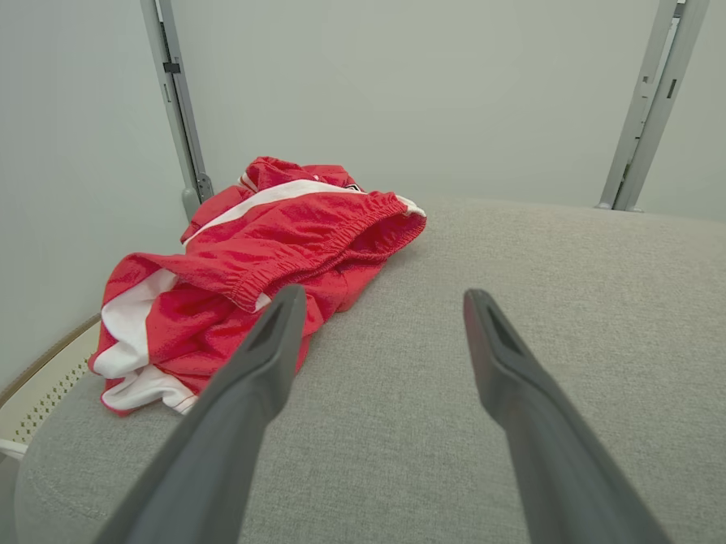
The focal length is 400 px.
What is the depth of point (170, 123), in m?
0.811
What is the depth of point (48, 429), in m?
0.271
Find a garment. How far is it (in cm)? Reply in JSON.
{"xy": [292, 228], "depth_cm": 35.1}
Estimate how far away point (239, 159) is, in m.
0.975
